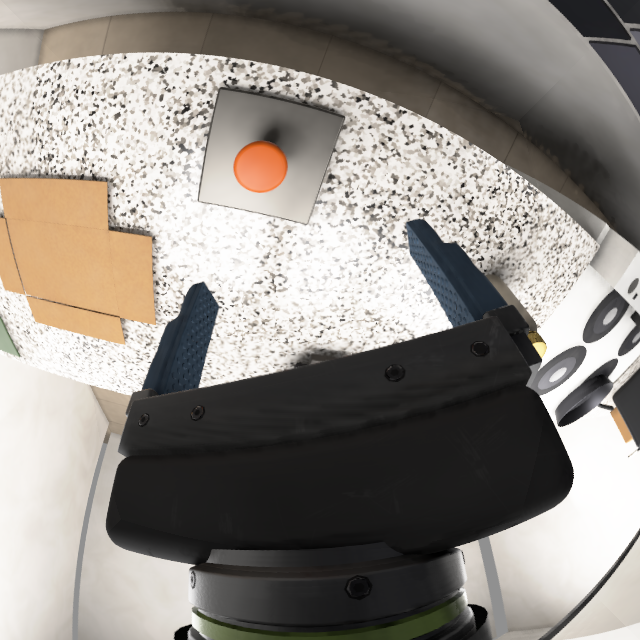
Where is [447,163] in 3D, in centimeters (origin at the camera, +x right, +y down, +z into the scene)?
(13.5, -16.6, 26.2)

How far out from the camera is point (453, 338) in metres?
0.065

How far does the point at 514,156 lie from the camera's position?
3.322 feet

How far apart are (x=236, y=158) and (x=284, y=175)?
0.041m

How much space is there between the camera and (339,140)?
24.5 cm

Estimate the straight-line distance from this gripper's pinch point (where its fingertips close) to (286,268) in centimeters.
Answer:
19.3

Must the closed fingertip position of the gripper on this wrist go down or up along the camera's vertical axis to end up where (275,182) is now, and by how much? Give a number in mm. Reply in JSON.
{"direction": "up", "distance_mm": 82}

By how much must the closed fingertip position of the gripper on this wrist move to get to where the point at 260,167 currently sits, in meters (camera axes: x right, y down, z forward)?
(-0.039, -0.091, 0.056)

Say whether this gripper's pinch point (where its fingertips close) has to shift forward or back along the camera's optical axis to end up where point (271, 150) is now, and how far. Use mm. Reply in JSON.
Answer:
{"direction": "forward", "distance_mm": 47}

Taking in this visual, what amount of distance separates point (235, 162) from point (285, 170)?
4.1cm

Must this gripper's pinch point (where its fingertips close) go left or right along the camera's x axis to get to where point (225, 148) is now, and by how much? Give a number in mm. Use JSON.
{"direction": "left", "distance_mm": 80}

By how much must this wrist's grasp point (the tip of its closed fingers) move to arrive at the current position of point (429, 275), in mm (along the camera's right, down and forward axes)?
(55, 9, -31)

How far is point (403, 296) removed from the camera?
380mm

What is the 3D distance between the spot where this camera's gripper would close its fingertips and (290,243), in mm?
178

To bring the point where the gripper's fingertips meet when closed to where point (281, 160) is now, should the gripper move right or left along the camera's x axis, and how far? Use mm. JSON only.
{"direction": "left", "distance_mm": 22}

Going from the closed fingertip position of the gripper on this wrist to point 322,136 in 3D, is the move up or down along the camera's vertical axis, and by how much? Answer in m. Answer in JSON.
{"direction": "up", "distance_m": 0.140}

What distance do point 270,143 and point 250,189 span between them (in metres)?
0.041

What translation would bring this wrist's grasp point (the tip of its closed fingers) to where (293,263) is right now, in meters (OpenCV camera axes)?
(-0.023, -0.037, 0.184)

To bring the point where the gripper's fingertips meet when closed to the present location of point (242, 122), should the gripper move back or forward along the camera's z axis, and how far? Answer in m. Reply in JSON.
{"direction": "forward", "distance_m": 0.067}

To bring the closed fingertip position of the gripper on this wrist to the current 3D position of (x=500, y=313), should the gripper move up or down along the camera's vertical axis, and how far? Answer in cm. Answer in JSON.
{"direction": "down", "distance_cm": 2.7}
